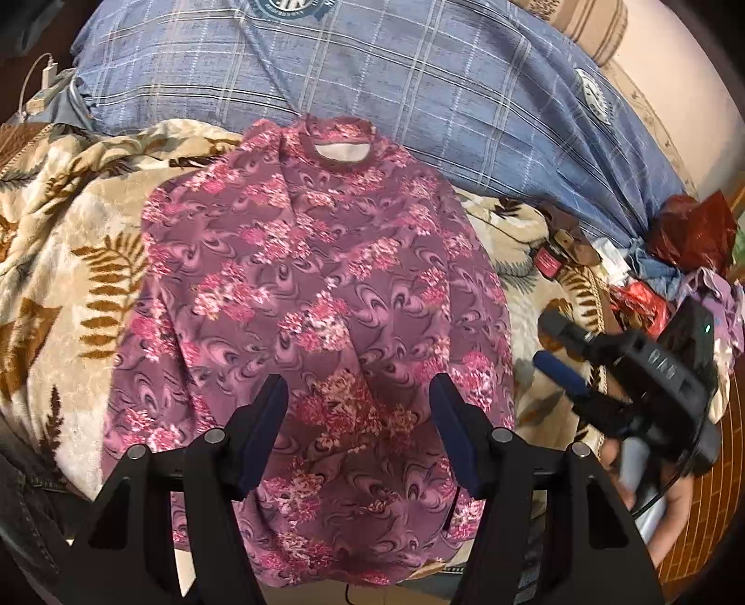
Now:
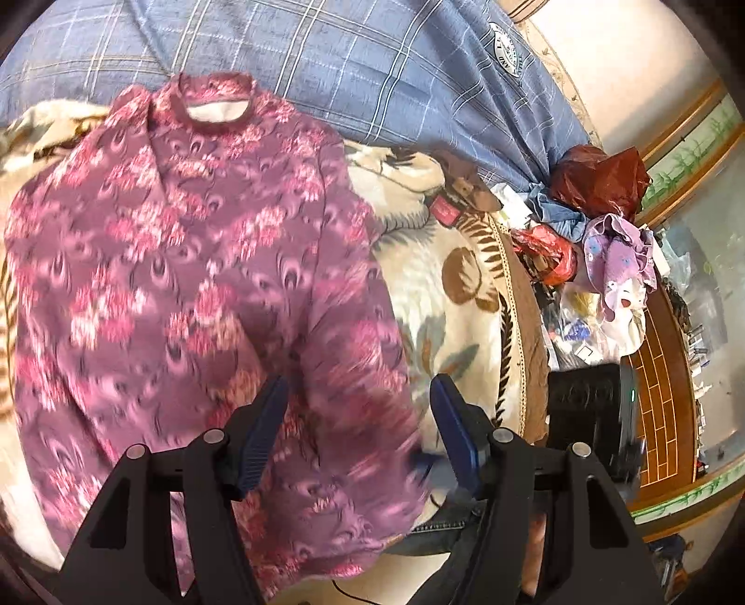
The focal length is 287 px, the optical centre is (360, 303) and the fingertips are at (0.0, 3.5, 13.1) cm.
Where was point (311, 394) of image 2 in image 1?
[398, 402]
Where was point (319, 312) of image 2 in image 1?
[424, 334]
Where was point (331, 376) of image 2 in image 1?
[421, 391]
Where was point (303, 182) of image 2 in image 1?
[417, 218]
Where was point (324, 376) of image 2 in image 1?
[414, 390]
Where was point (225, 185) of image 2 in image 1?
[348, 217]
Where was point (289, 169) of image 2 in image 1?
[405, 207]
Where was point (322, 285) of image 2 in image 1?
[427, 310]
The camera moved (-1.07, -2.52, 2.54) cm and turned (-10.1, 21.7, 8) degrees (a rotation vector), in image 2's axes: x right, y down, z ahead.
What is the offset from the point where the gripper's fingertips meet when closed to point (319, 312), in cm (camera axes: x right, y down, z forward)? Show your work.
In image 1: (424, 334)
Lens distortion: small
Without the rotation = (424, 334) rotated by (10.1, -21.7, -8) degrees = (314, 281)
Disparity in y = 281 - 312 = -31 px
Pixels from centre = 281 - 303 = -22 px
Depth = (focal length * move down - pixels from centre * move ahead) / disparity = (287 * (-2.52) - (-22) * 2.54) / (-31) = (-723.24 - (-55.88)) / (-31) = -667.36 / (-31) = 21.5 cm
Right of the camera = (x - centre x) * depth / focal length = (319 - 360) * 21.5 / 287 = -3.1 cm
Down from the camera = (y - centre y) * depth / focal length = (312 - 303) * 21.5 / 287 = 0.7 cm
Offset = (right, down, depth) - fingertips = (-3.1, 0.7, 21.5) - (0.0, 3.5, 13.1) = (-3.1, -2.8, 8.4) cm
Would the fingertips close on that exact spot? no
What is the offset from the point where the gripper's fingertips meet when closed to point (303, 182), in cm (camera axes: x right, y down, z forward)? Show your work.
In image 1: (417, 218)
Lens distortion: too large to triangulate
Estimated depth ~ 26.3 cm
Right of the camera ~ -5.7 cm
Down from the camera ~ -12.1 cm
Offset = (right, down, depth) - fingertips = (-5.7, -12.1, 26.3) - (0.0, 3.5, 13.1) = (-5.7, -15.6, 13.2) cm
Would the fingertips close on that exact spot? no
